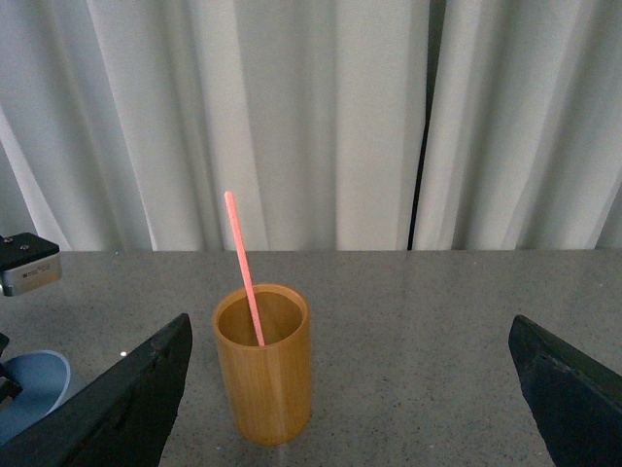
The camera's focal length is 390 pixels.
Give the depth of the spot at pixel (548, 145) relative to the camera. Give it in cm. approximately 55.3 cm
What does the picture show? A gripper's view of an orange-brown cup holding a pink stick on a dark grey surface, in front of a pale curtain-like backdrop.
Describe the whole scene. An orange-brown cup with a thin pink stick leaning in it stands on a dark grey surface, with pale curtain-like folds behind. At the left edge there is part of a blue rounded object and a dark object with a grey part. Two dark gripper fingers reach in from the lower left and right.
Which of the chopstick @ (243, 269) or the spot at pixel (179, 29) is the shorter distance from the camera? the chopstick @ (243, 269)
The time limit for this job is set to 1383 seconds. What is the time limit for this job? The time limit is 1383 seconds.
Distance, the spot at pixel (179, 29) to the holder @ (265, 375) in cm? approximately 46.2 cm
Distance of the holder @ (265, 375) from the lens in cm? approximately 30.0 cm
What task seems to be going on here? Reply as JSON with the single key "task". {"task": "placing a stick into a cup or taking it out"}
